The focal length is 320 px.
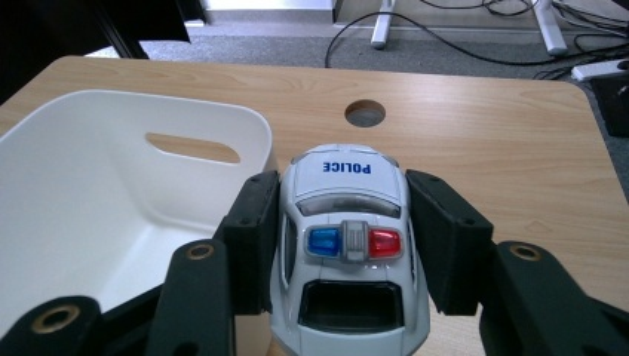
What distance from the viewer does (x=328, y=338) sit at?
0.237 feet

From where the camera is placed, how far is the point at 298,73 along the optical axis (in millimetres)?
460

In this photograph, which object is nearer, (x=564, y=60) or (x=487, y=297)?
(x=487, y=297)

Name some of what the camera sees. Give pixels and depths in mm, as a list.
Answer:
- white toy car (349, 245): 76 mm
- bin (89, 193): 264 mm

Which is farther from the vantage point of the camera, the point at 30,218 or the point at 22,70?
the point at 22,70

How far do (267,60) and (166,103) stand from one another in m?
1.492

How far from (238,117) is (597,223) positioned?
31.8 centimetres

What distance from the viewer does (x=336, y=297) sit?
7.8cm

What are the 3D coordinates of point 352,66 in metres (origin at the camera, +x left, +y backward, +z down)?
(-0.178, -1.493, -0.517)

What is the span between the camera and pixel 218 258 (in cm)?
6.6

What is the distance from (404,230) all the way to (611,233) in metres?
0.304

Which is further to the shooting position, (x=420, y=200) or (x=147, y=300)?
(x=420, y=200)

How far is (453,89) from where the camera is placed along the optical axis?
406 mm

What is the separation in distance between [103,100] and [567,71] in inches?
64.99

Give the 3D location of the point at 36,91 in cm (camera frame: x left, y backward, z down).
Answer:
(44.1, -50.8, -13.7)

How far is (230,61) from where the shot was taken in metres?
1.630

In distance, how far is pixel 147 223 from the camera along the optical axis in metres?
0.322

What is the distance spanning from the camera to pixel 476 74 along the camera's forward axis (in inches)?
53.72
